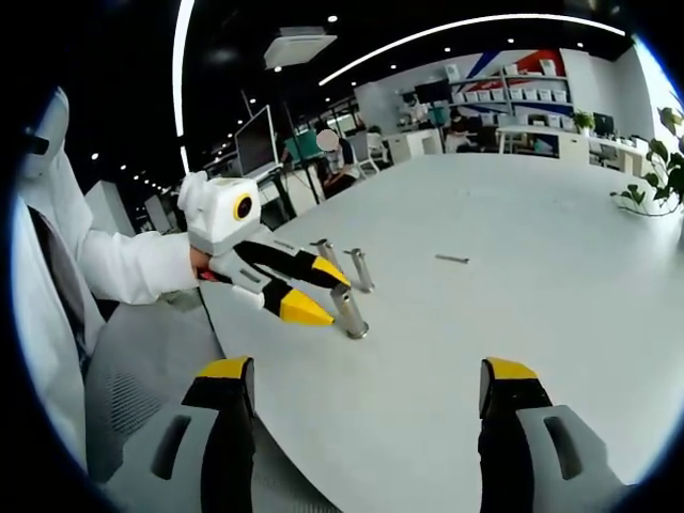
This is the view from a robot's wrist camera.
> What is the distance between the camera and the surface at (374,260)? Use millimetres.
369
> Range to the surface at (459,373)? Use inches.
6.7
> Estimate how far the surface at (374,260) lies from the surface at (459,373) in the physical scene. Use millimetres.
232
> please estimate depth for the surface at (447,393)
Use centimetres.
15.8
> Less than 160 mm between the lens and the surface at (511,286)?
no
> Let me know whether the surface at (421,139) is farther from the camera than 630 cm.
no
